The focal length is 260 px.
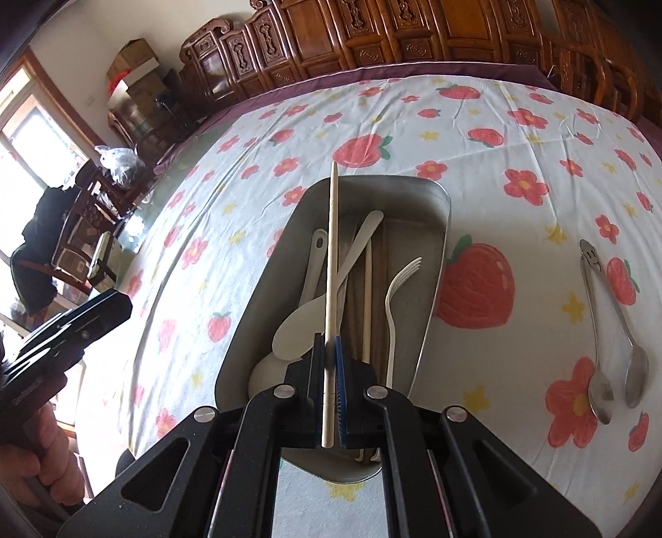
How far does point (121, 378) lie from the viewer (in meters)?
0.276

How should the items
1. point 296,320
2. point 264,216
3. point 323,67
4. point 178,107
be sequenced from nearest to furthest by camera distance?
point 296,320, point 264,216, point 323,67, point 178,107

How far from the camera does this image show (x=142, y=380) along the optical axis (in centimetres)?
25.6

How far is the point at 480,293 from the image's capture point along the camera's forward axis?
0.171 m

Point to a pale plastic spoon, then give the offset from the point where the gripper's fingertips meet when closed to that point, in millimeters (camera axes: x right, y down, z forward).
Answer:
[302, 319], offset (-21, -7, 59)

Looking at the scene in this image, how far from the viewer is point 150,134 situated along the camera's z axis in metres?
1.147

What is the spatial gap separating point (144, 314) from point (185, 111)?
1716 millimetres

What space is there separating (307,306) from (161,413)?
0.227m

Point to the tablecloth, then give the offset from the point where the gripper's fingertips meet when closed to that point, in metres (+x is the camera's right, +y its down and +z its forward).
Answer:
(497, 145), offset (0.205, -0.202, 0.103)

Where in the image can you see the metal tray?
(430,296)

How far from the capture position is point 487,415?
129mm

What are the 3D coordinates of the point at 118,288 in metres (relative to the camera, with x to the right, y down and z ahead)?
(-0.455, 0.019, 0.410)

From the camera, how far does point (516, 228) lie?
181 millimetres

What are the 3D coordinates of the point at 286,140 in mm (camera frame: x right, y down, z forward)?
(-76, -246, 400)

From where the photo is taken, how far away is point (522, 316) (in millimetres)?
149

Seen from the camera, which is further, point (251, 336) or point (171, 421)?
point (171, 421)

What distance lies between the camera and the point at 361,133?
33.0 cm

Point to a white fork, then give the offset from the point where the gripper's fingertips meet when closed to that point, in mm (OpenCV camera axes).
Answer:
[388,301], offset (40, -21, 44)

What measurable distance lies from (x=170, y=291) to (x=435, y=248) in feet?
1.108

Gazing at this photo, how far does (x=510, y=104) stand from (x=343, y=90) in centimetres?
34.9

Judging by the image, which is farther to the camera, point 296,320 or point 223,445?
point 296,320

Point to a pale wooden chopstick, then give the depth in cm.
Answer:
(332, 265), 14.7 cm
